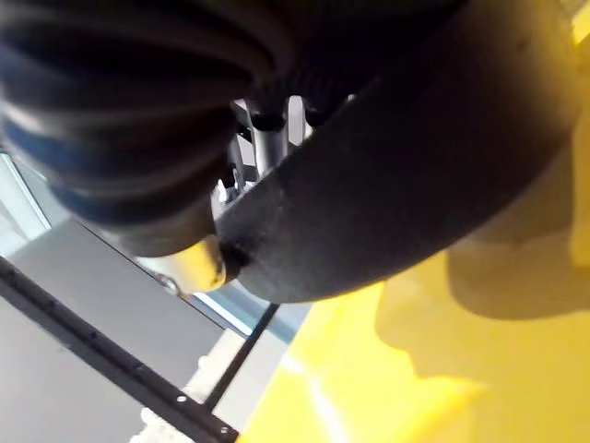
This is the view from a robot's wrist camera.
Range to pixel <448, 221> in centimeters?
6.8 centimeters
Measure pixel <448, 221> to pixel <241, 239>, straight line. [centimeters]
5.7 centimeters
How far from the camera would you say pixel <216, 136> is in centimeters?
6.3 centimeters
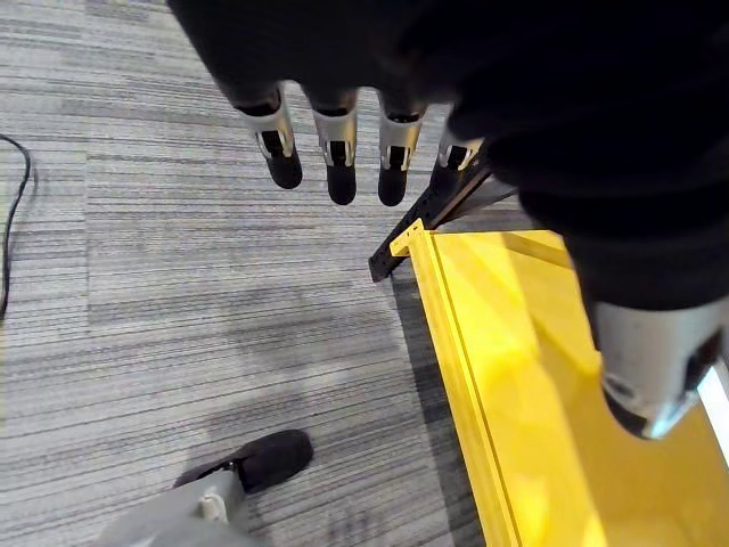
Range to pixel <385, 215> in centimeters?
68.6 centimeters
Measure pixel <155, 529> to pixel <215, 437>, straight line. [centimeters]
27.7 centimeters
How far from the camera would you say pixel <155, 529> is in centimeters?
24.0 centimeters
